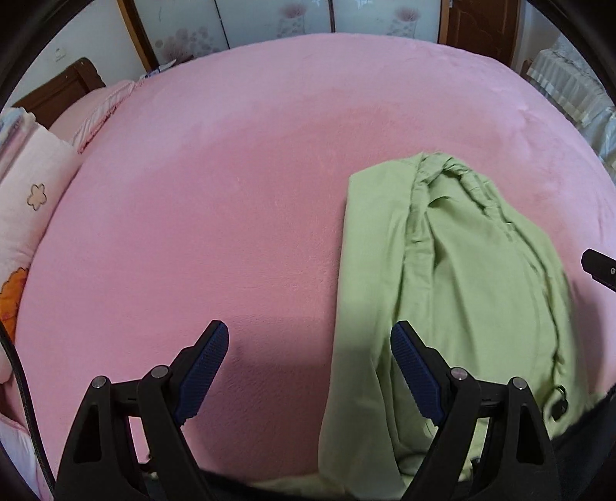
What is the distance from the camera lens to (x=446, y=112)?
0.948 ft

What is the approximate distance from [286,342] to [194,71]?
1.071 metres

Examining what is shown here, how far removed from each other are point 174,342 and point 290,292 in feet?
0.387

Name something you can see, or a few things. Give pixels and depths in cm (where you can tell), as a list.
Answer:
- pink flowered pillow (31, 200)
- light green garment (462, 277): 14.1 cm
- pink blanket (250, 192): 24.8 cm

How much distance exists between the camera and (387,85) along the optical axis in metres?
0.344

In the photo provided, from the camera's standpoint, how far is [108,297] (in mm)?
217

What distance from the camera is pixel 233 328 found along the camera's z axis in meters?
0.182

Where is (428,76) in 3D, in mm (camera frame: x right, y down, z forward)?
(285, -428, 369)

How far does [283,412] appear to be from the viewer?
5.75 inches

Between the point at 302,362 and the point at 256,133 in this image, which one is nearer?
the point at 302,362

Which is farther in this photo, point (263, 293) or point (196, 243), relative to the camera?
point (196, 243)

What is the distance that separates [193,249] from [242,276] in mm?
69

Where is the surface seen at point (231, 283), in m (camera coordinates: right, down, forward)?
(-0.065, 0.020, 0.201)

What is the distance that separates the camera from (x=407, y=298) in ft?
0.490

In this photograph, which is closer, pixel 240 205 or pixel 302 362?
pixel 302 362

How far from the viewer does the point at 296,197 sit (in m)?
0.234

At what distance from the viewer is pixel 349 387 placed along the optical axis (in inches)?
4.79

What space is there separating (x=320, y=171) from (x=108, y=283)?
0.300 m
